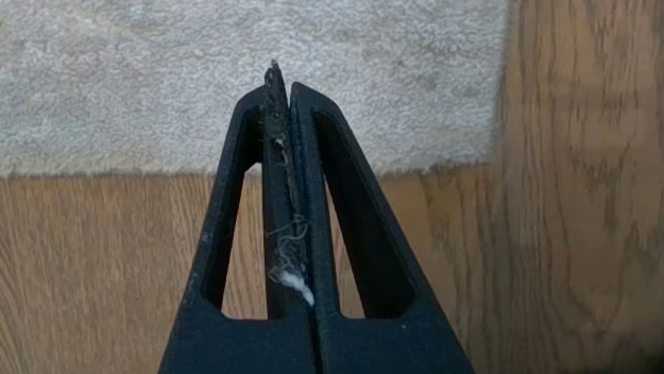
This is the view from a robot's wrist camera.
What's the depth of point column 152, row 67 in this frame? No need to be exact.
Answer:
45 centimetres
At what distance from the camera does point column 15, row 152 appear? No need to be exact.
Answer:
46 centimetres
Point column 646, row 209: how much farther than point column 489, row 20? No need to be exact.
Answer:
8 centimetres
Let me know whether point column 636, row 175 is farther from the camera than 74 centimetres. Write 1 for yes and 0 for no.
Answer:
0
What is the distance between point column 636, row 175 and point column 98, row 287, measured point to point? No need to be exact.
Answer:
41 centimetres
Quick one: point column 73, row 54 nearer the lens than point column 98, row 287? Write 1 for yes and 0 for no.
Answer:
1
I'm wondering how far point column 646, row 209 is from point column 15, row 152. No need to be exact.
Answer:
46 centimetres
